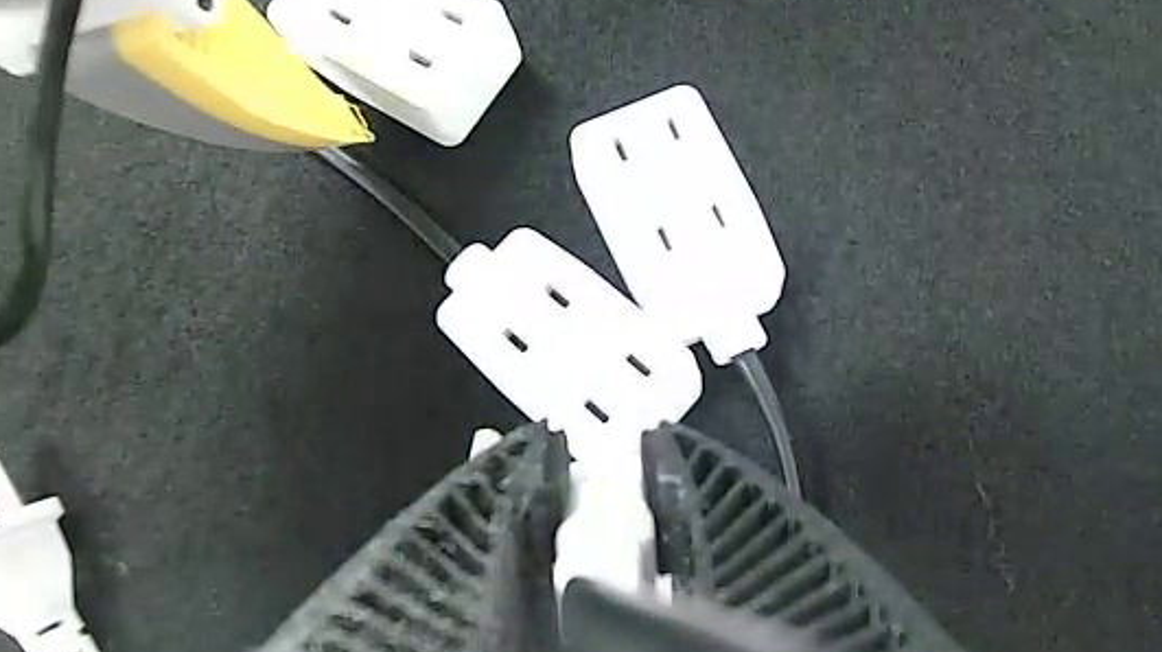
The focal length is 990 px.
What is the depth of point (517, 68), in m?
0.227
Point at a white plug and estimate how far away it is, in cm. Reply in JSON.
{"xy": [29, 559], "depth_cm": 19.2}
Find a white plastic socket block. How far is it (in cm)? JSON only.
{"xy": [414, 40], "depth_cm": 20.6}
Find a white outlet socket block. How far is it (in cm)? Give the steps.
Position in the image: (581, 357)
Endpoints: (514, 402), (612, 287)
Size in the image = √((612 - 514)² + (402 - 287)²) = 151 px
Physical size ≈ 2.9 cm
Distance from the camera = focal length × physical size / size in the image = 990 × 2.9 / 151 = 19.0 cm
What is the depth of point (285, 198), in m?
0.220
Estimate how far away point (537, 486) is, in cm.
11.8
